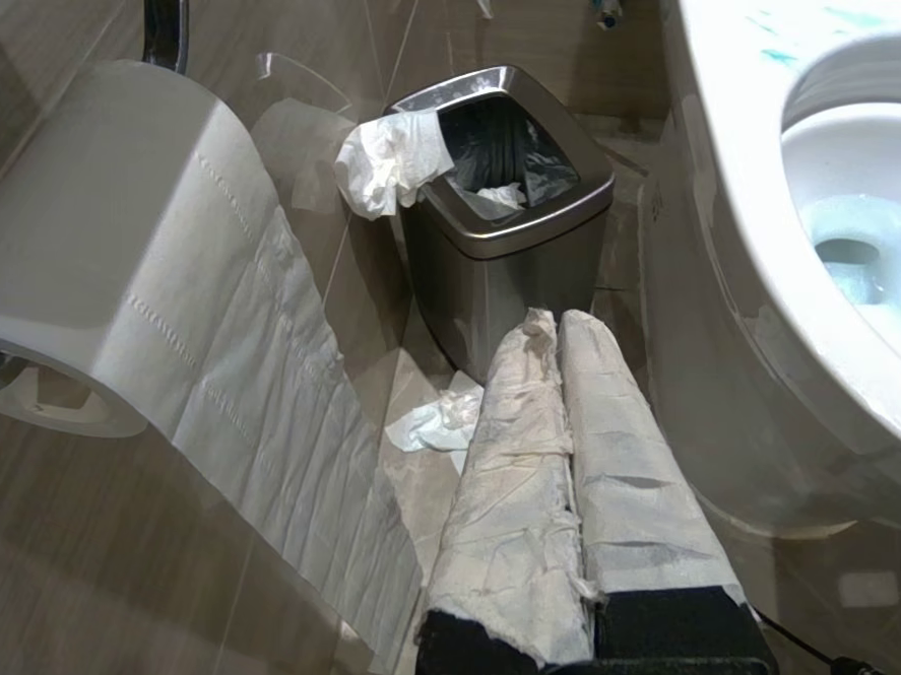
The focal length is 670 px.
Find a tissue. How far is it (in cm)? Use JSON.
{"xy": [393, 155], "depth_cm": 64.5}
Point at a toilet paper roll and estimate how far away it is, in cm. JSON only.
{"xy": [122, 272], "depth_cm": 18.1}
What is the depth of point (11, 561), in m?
0.267
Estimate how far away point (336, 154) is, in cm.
60.8
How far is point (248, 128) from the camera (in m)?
0.446
